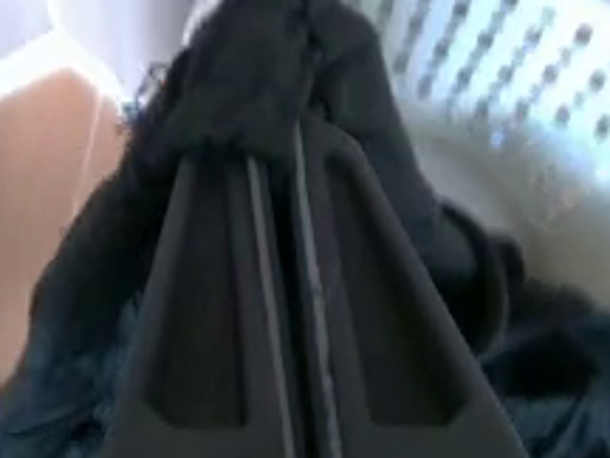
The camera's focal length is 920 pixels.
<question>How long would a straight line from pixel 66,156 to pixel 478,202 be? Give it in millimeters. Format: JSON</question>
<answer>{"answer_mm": 462}</answer>
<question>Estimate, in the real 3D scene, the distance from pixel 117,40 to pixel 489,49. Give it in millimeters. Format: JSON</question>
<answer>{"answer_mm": 368}</answer>
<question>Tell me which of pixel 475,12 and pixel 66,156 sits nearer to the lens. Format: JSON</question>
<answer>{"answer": "pixel 475,12"}</answer>
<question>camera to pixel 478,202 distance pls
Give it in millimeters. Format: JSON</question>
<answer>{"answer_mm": 1029}</answer>
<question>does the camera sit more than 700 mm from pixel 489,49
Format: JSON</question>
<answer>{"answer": true}</answer>
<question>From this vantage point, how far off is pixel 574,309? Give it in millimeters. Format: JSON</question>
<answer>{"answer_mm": 663}</answer>
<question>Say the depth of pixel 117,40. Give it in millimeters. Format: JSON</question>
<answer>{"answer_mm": 924}</answer>
